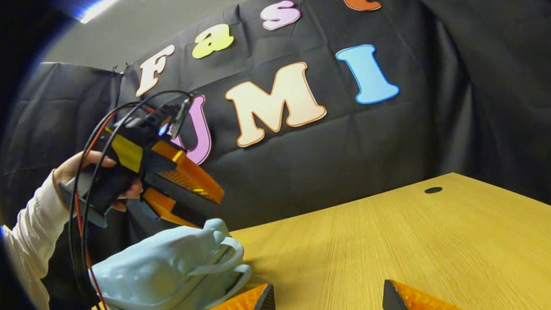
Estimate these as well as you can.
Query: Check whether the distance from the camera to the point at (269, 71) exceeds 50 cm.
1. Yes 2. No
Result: 1.
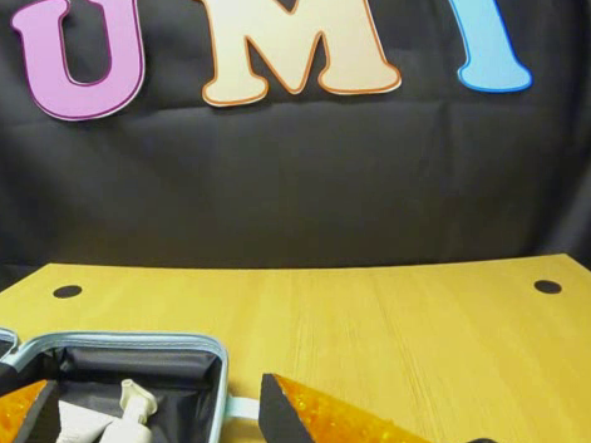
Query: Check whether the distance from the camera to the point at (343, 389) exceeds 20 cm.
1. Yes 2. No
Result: 1.
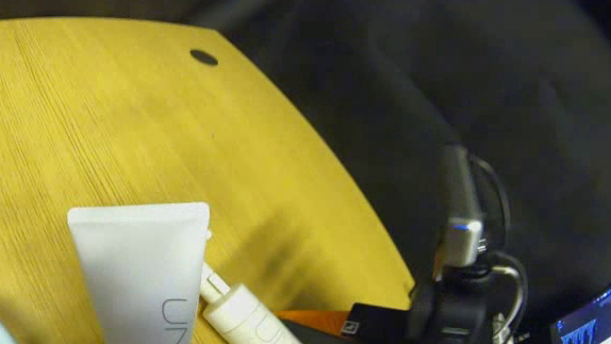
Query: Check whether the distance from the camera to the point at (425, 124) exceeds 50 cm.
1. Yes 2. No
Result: 1.
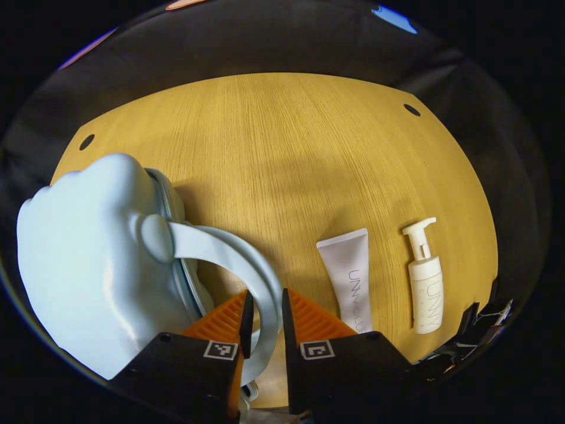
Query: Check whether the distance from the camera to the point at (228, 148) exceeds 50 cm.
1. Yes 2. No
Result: 2.
